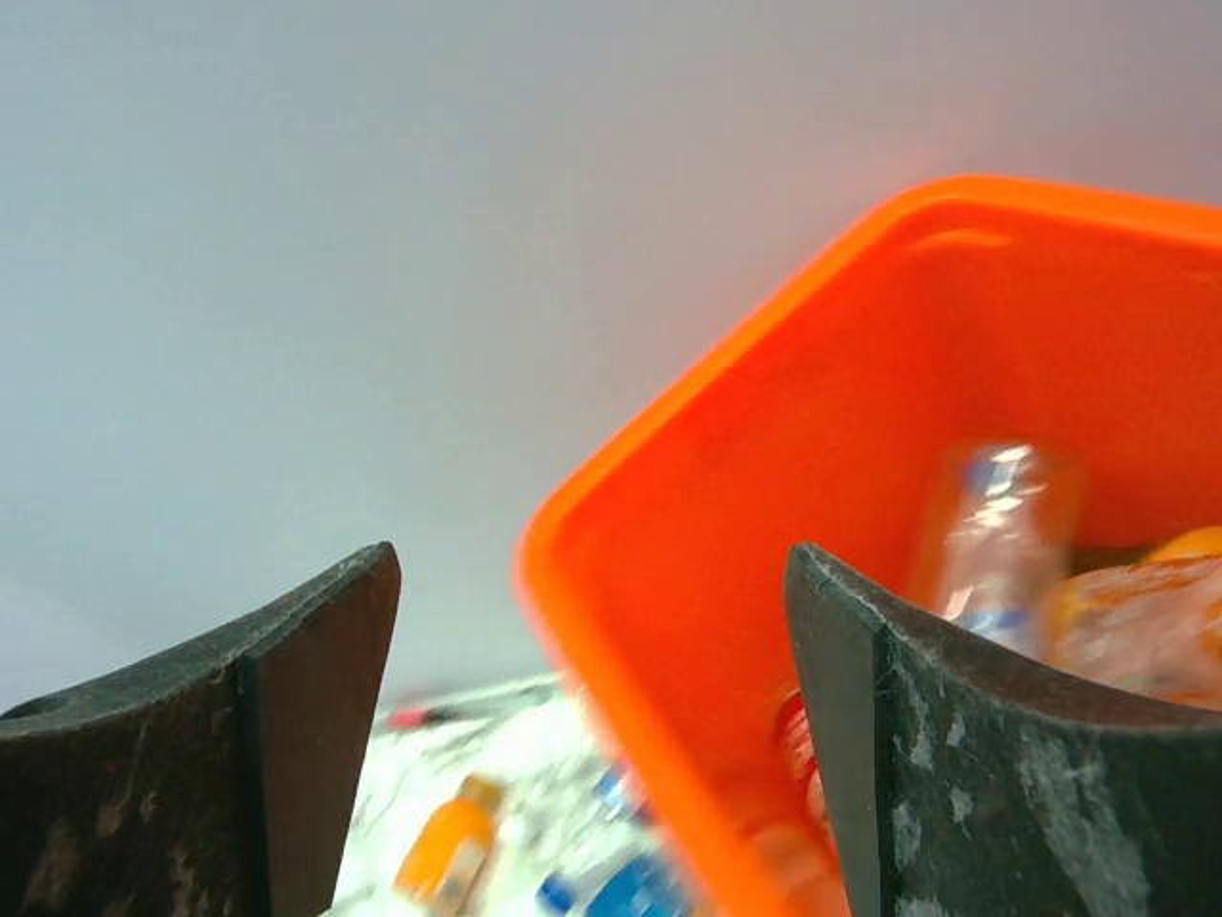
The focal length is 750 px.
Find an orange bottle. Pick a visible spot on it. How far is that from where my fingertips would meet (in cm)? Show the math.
Where the fingertips would meet: at (587, 562), depth ≈ 14.9 cm
Orange bottle: at (447, 858), depth ≈ 66.4 cm
Ahead = object depth - fingertip depth = 66.4 - 14.9 = 51.5 cm
Right of the fingertips ≈ -14.6 cm
Down from the fingertips ≈ 33.3 cm
Distance = √(ahead² + right² + down²) = √(51.5² + (-14.6)² + 33.3²) = 63.0 cm
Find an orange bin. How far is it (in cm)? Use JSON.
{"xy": [986, 306], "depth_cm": 39.3}
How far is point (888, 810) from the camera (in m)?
0.09
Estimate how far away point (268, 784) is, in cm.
9.5
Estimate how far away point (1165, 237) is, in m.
0.30
